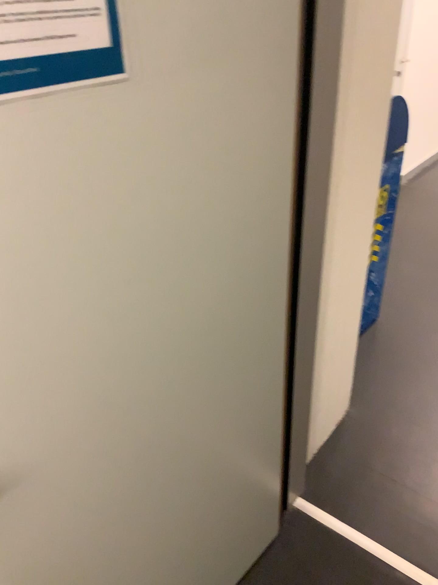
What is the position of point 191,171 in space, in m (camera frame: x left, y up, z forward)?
(0.04, 0.17, 0.71)

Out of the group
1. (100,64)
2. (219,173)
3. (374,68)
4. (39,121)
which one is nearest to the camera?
(39,121)

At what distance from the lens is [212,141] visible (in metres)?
0.73

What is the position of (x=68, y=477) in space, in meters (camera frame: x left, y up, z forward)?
(0.22, -0.29, 0.72)

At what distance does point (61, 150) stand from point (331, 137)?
643mm

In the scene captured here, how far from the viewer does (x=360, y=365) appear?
218cm

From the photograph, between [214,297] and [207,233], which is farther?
[214,297]

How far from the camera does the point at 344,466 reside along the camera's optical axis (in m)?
1.72

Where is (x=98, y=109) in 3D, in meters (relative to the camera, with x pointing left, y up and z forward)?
(0.14, 0.21, 0.57)

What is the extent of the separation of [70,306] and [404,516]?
138cm

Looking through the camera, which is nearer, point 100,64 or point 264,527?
point 100,64

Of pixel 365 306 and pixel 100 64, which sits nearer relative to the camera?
pixel 100 64

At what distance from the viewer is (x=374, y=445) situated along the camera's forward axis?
179 centimetres

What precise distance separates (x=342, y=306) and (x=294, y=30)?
2.94 feet

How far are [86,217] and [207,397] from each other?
0.47m

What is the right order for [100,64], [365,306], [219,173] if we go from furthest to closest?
[365,306]
[219,173]
[100,64]

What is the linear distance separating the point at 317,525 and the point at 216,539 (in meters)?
0.48

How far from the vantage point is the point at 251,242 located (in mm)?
894

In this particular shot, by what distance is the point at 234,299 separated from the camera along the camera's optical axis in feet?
2.96

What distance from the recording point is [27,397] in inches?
24.5

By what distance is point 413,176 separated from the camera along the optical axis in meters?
3.33

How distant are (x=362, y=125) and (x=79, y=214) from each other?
2.98 feet

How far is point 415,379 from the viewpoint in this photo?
209cm
